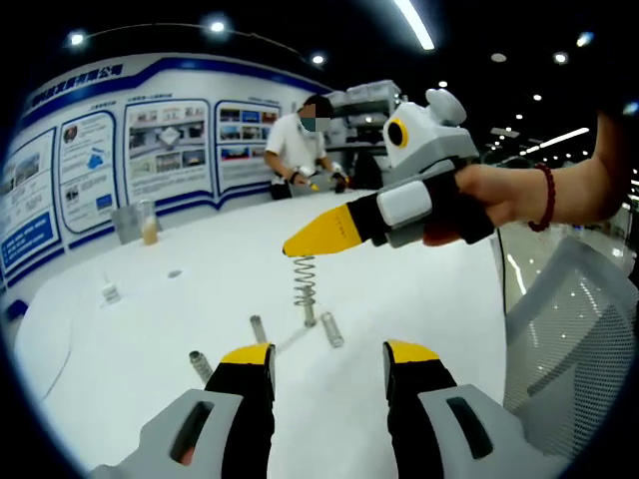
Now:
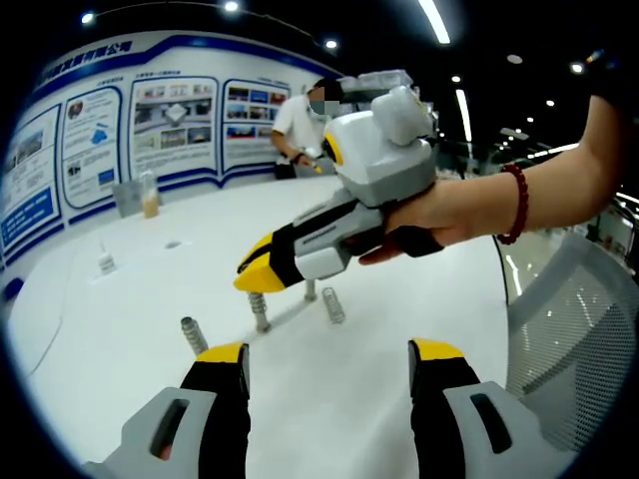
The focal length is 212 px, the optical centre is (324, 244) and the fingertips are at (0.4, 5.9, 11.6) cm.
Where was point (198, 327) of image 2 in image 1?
[205, 360]
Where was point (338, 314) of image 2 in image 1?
[337, 338]
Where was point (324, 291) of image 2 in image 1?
[323, 317]
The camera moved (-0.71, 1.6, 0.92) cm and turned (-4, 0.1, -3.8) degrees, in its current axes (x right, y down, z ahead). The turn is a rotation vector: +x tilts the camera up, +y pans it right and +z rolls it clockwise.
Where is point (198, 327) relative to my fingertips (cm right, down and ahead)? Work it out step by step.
Same point in image 1: (205, 360)
Lens distortion: too large to triangulate
Depth ≈ 14.4 cm
Right of the camera ≈ -10.5 cm
Down from the camera ≈ 6.9 cm
Offset = (right, down, depth) − fingertips = (-10.5, 6.9, 14.4) − (0.4, 5.9, 11.6) = (-10.9, 1.0, 2.8) cm
Is that point where the fingertips would close? no
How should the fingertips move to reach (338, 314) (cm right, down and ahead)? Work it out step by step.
Same point in image 1: (337, 338)
Lens distortion: small
Without the rotation = (337, 338) rotated by (4, -0.1, 3.8) degrees = (331, 321)
Parallax in x = 331 − 338 = -7 px, too small to triangulate
Depth ≈ 22.8 cm
Right of the camera ≈ 1.6 cm
Down from the camera ≈ 7.8 cm
Offset = (right, down, depth) − fingertips = (1.6, 7.8, 22.8) − (0.4, 5.9, 11.6) = (1.2, 1.9, 11.2) cm
Is that point where the fingertips would close? no
